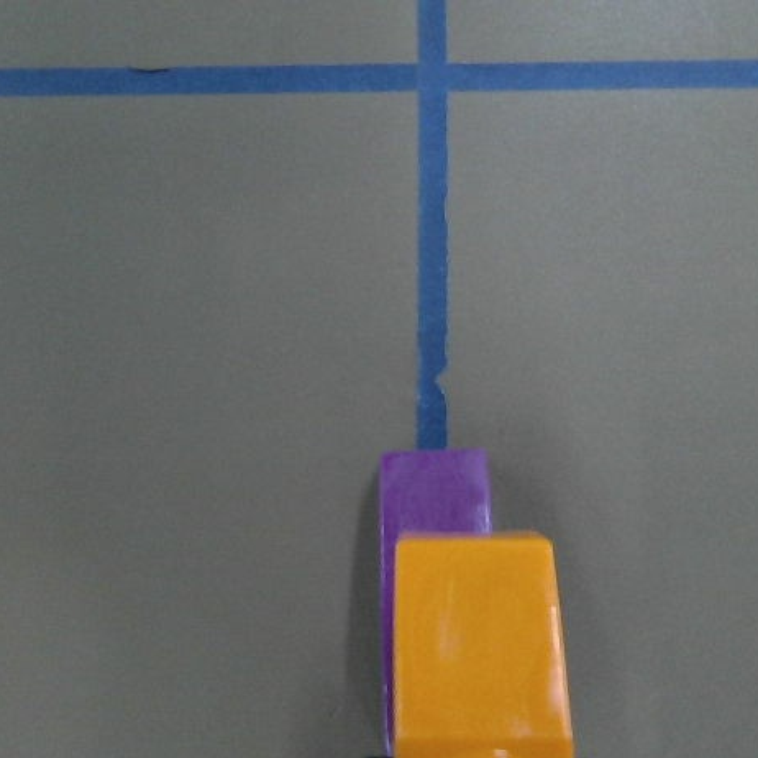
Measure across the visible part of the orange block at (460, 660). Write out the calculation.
Physical size ≈ 3.5 cm
Opposite edges: (394, 660), (563, 660)
Size in the image = 563 − 394 = 169 px
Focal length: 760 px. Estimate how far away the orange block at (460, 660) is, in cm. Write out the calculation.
Depth = focal length × physical size / size in the image = 760 × 3.5 / 169 = 15.7 cm
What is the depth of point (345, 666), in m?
0.232
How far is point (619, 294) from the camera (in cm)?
24.6
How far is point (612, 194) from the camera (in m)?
0.250
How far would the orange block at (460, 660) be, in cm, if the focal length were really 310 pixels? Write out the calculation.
Depth = focal length × physical size / size in the image = 310 × 3.5 / 169 = 6.4 cm
